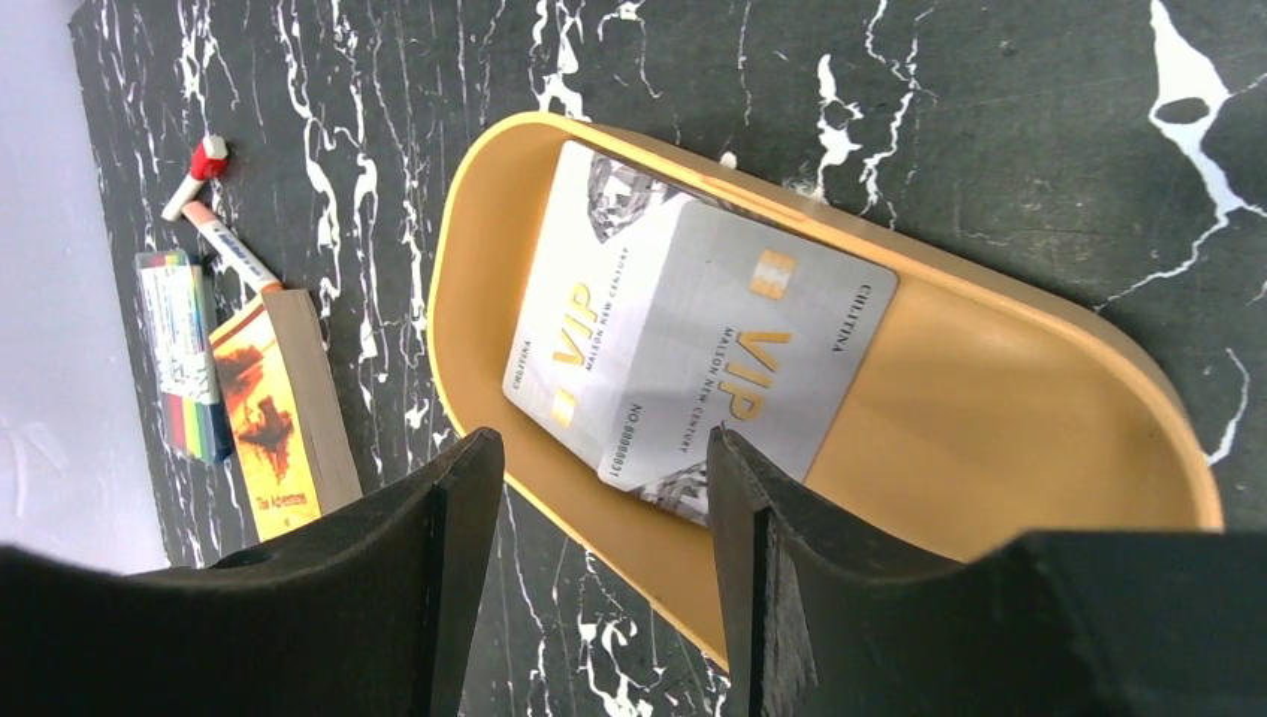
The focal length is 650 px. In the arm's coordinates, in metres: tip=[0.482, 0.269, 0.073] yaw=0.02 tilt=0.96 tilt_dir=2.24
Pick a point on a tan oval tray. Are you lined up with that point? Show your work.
Tan oval tray: pixel (1009, 429)
Spot straight below the gripper: (685, 415)
Error right in the image ≈ 0.074 m
Error up in the image ≈ 0.004 m
Image right, in the arm's axes = (cos(yaw), sin(yaw)) = (cos(0.02), sin(0.02)) = (1.000, 0.020)
Image up, in the arm's axes = (-sin(yaw), cos(yaw)) = (-0.020, 1.000)
Move = error right × image right + error up × image up = 0.074 × (1.000, 0.020) + 0.004 × (-0.020, 1.000) = (0.074, 0.005) m
New position = tip + move = (0.482, 0.269) + (0.074, 0.005) = (0.556, 0.274) m
Length of the move = √(0.074² + 0.005²) = 0.074 m
Lined up (within 0.02 m)? 0.074 ≥ 0.02, so no
